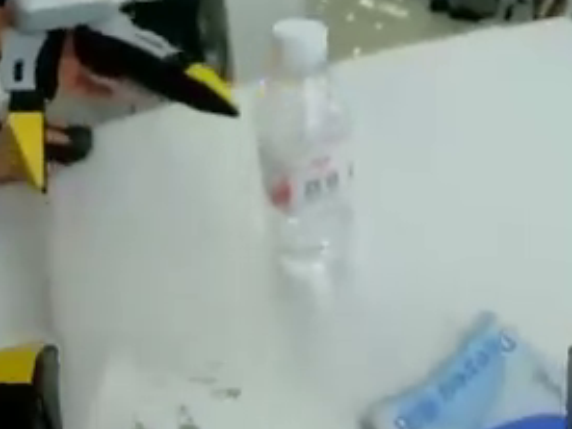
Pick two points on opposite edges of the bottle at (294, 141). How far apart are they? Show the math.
Physical span ≈ 5.4 cm
Opposite edges: (258, 143), (350, 139)
Apparent span = √((350 - 258)² + (143 - 139)²) = 92 px
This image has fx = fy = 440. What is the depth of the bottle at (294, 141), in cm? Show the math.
Depth = focal length · physical span / apparent span = 440 · 5.4 / 92 = 25.8 cm
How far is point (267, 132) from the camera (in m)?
0.26
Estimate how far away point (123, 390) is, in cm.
17.0
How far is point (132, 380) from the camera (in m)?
0.18
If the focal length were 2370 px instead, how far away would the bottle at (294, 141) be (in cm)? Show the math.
Depth = focal length · physical span / apparent span = 2370 · 5.4 / 92 = 139.1 cm
